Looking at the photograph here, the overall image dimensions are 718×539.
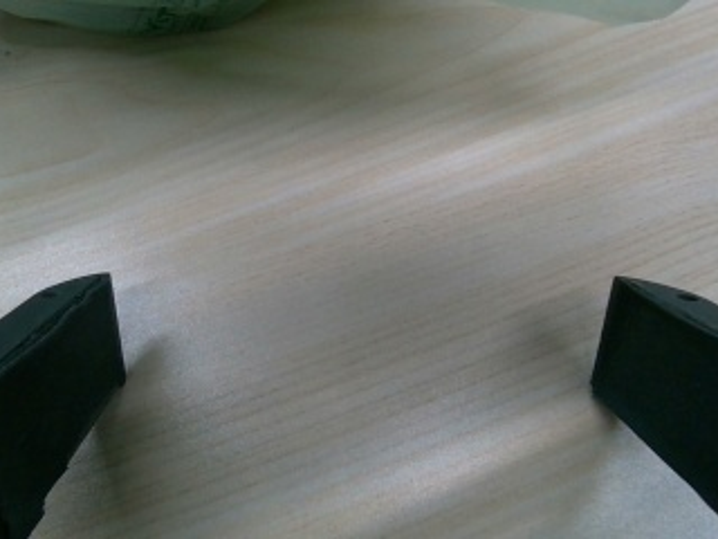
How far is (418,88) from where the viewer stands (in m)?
0.134

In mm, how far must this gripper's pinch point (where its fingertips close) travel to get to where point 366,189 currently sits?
27

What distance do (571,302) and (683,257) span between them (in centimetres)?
3.0

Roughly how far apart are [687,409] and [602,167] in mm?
71

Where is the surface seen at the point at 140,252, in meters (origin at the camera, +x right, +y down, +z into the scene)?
(-0.050, -0.004, 0.107)

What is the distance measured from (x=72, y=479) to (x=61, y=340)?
0.037 metres

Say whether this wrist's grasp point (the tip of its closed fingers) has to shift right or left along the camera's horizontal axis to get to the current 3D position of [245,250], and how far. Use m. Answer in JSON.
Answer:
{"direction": "left", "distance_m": 0.025}

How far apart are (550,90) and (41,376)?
13.6cm

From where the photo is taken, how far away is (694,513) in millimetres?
90

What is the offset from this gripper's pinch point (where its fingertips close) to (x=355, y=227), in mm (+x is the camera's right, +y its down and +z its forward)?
(0, -17, 0)

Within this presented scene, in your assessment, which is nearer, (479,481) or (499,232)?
(479,481)

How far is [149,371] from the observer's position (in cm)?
9.6

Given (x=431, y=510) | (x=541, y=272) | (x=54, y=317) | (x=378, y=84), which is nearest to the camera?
(x=54, y=317)

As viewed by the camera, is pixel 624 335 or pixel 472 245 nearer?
pixel 624 335

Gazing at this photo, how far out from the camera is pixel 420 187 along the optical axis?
12.0cm

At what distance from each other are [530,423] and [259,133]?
0.300 ft

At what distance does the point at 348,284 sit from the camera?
10.8 cm

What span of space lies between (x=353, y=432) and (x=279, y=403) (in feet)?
0.051

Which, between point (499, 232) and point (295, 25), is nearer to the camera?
point (499, 232)

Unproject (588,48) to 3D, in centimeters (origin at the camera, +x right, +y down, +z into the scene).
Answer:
(6.5, -6.3, 14.5)

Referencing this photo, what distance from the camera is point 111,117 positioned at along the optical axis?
4.84 inches

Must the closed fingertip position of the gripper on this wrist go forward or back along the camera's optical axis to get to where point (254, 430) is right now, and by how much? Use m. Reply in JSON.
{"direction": "back", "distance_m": 0.021}

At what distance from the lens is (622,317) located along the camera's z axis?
8.3cm

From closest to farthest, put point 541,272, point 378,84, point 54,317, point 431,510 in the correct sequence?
point 54,317 < point 431,510 < point 541,272 < point 378,84

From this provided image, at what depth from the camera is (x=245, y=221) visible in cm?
11.3

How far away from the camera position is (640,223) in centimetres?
12.0

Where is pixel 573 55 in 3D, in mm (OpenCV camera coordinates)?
(60, -61, 143)
